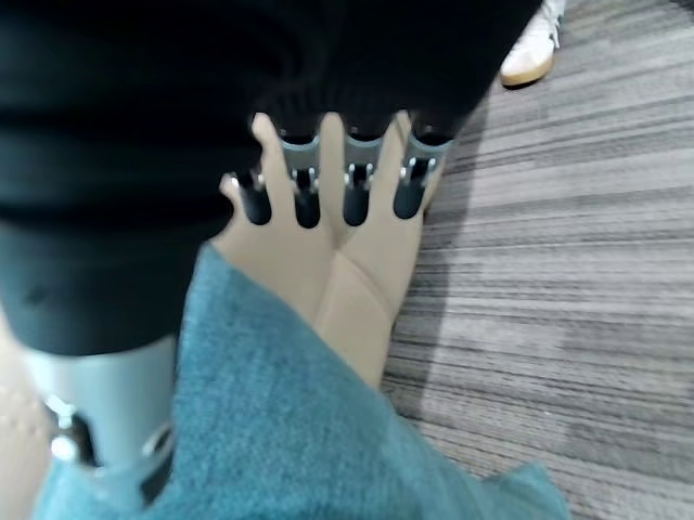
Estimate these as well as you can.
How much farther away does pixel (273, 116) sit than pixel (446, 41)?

3.0 centimeters

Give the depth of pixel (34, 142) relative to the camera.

4.1 centimeters

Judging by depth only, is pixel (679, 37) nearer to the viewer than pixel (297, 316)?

No

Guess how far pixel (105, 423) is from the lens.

6.2 centimeters

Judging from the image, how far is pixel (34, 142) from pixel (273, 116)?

5.9 centimeters

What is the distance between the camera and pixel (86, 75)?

3.9 centimeters

